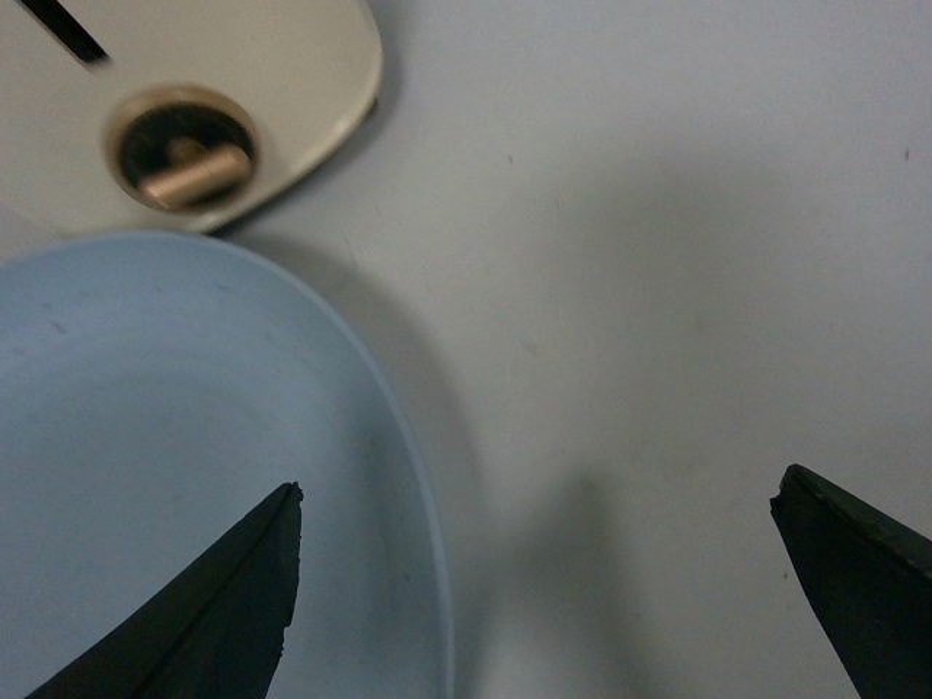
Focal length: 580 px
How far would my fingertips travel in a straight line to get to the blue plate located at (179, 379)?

12.4 cm from the fingertips.

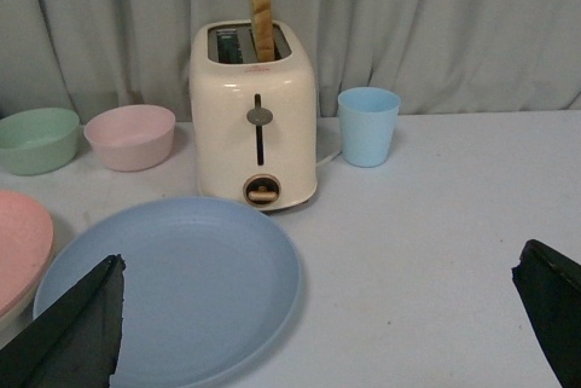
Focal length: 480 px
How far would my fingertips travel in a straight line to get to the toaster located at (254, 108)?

37.0 cm from the fingertips.

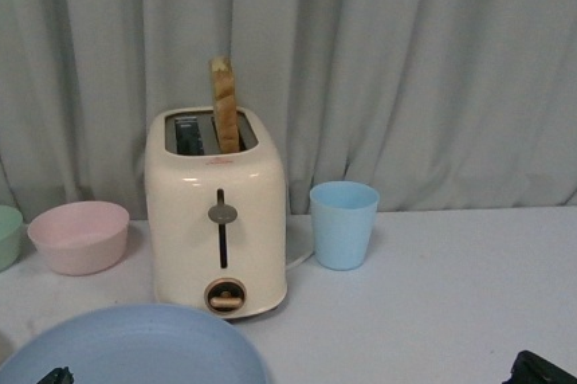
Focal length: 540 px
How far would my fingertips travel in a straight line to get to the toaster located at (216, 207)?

36.2 cm from the fingertips.

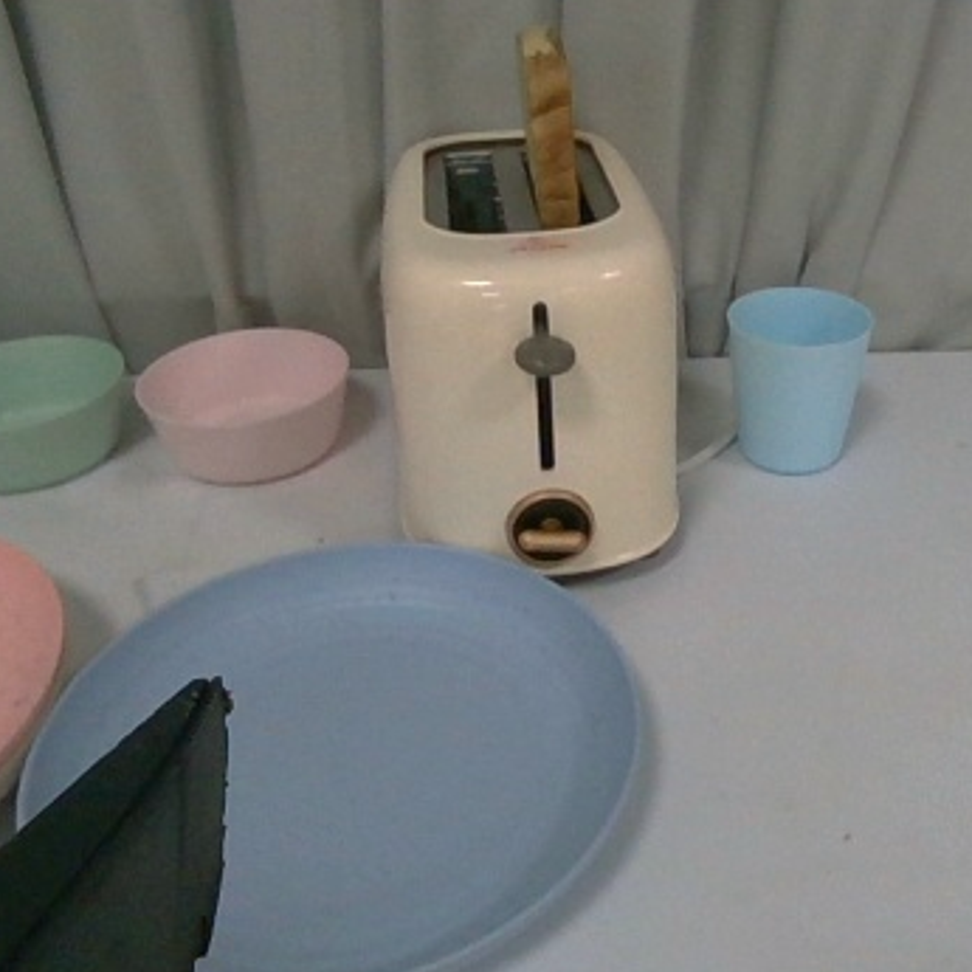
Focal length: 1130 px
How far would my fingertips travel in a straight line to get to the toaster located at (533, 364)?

35.7 cm from the fingertips.

